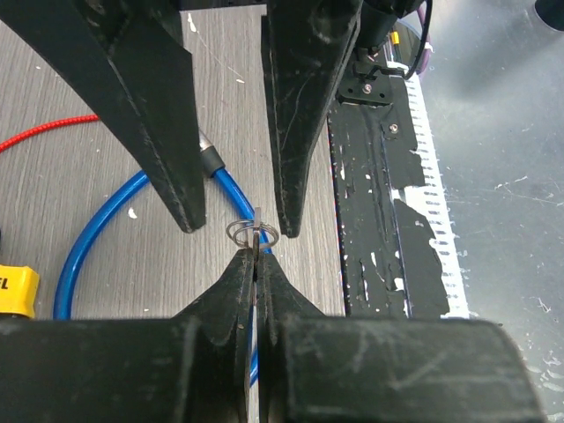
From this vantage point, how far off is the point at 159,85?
Approximately 105 millimeters
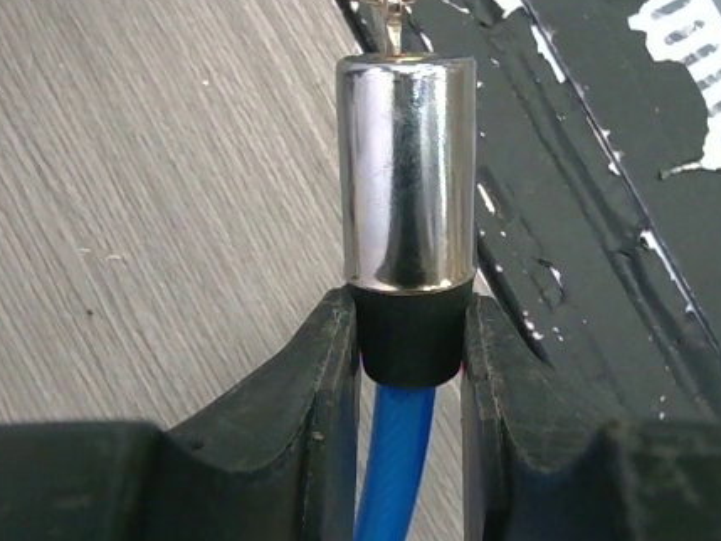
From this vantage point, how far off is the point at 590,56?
Approximately 267 millimeters
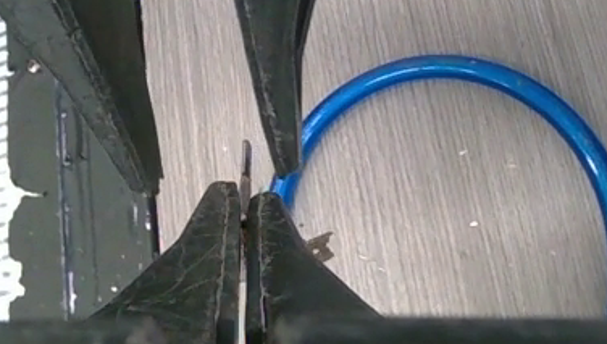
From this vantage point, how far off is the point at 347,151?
Approximately 366 millimeters
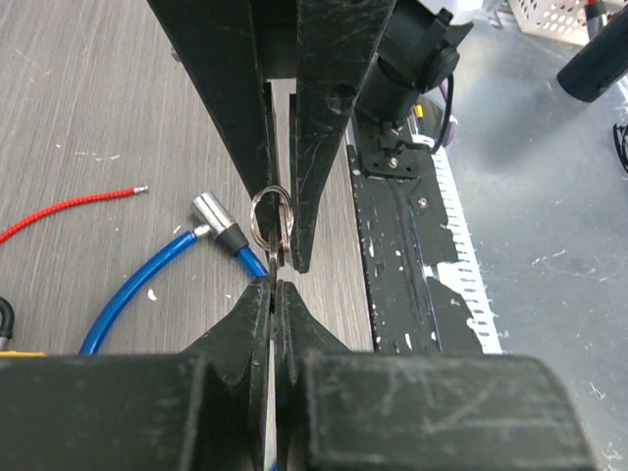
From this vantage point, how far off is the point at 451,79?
Approximately 466 millimeters
